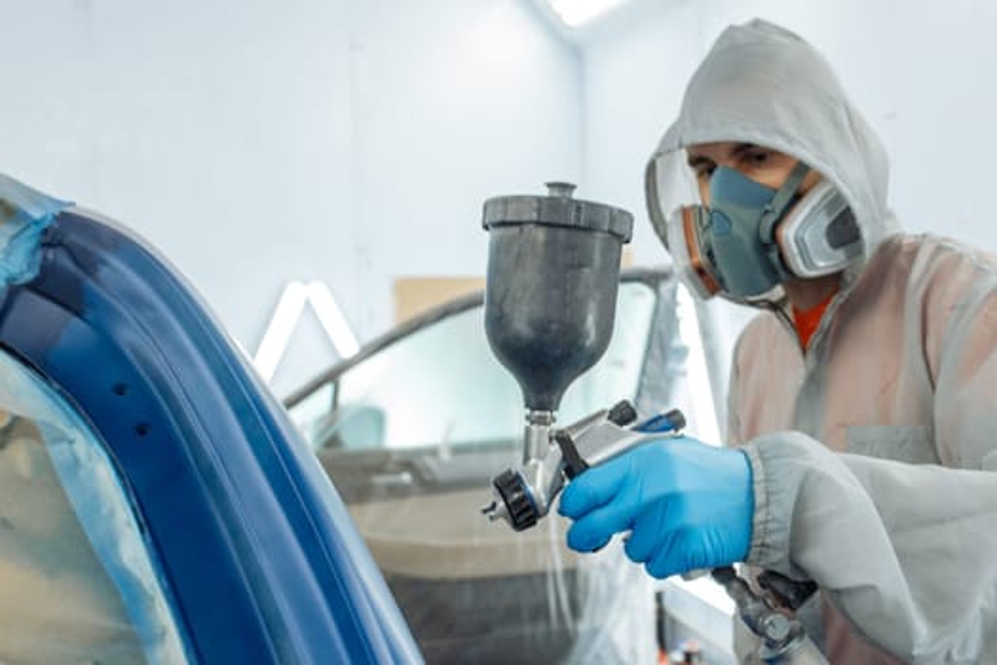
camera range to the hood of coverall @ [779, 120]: 1114 millimetres
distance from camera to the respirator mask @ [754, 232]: 1139 millimetres
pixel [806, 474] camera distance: 875 millimetres
